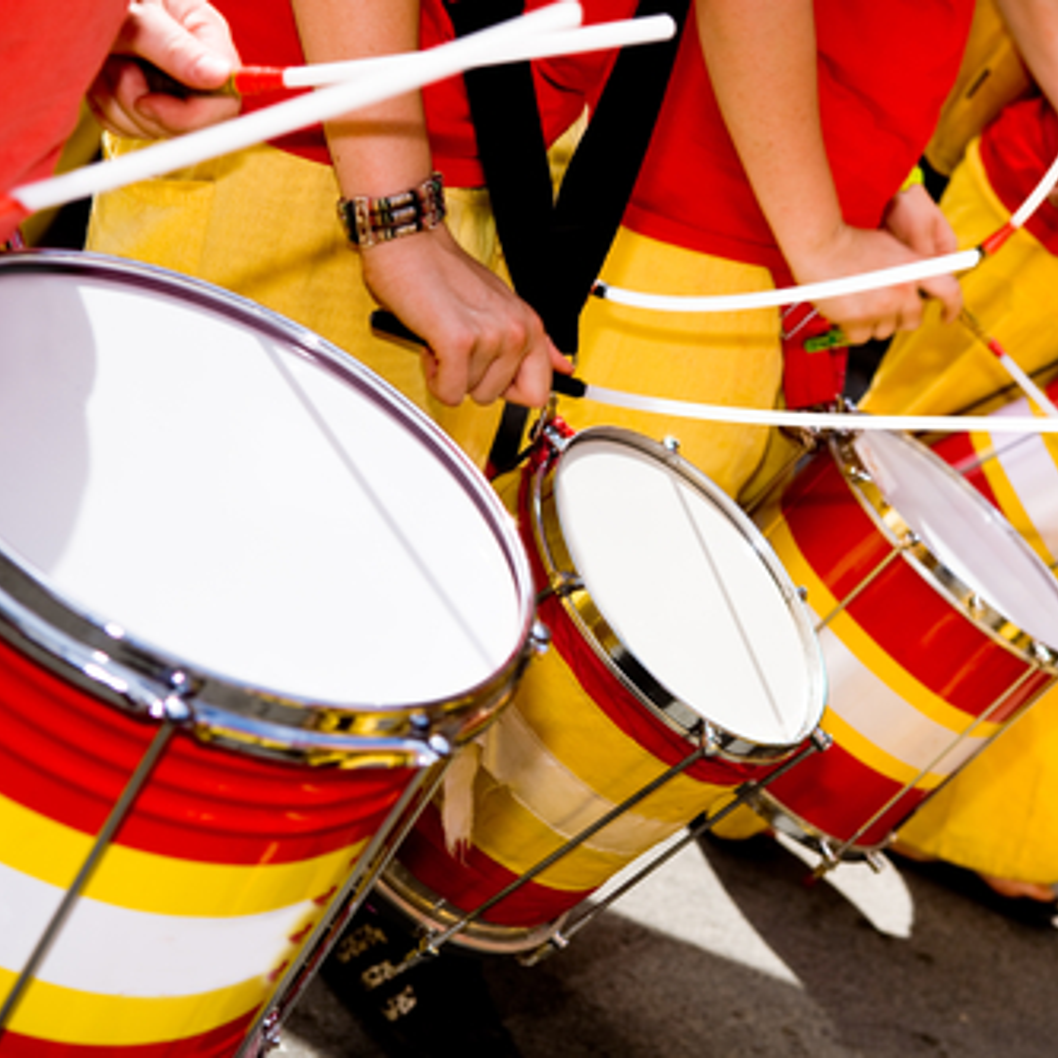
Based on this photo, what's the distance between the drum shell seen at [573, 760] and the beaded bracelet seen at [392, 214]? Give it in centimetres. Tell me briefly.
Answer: Best guess: 32.2 cm.
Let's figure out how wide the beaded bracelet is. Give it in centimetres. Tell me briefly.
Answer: About 2.3 cm, judging by the image.
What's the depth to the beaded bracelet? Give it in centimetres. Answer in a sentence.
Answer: It's roughly 100.3 cm from the lens.
